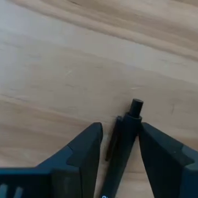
[request] State the distance between the gripper fingertips and the black pen @ (127, 132). (Unit: cm) Leave out the unit.
[reply] 1.0
